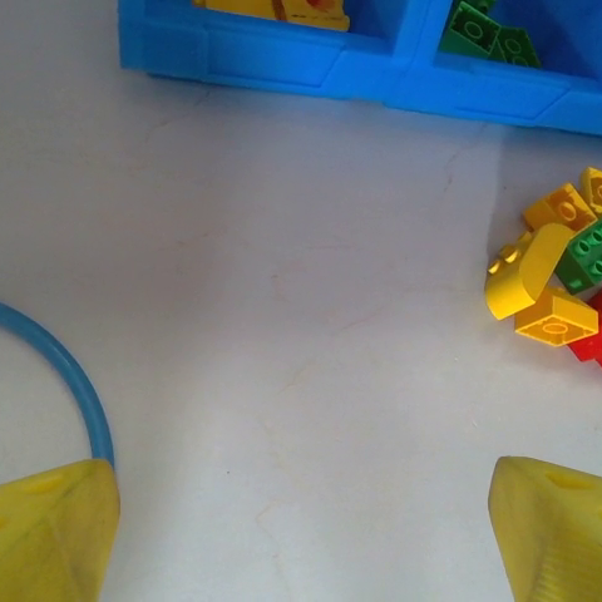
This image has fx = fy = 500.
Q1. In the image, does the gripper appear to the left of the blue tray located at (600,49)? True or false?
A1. true

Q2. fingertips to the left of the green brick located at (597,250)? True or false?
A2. true

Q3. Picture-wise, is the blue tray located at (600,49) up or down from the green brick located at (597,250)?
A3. up

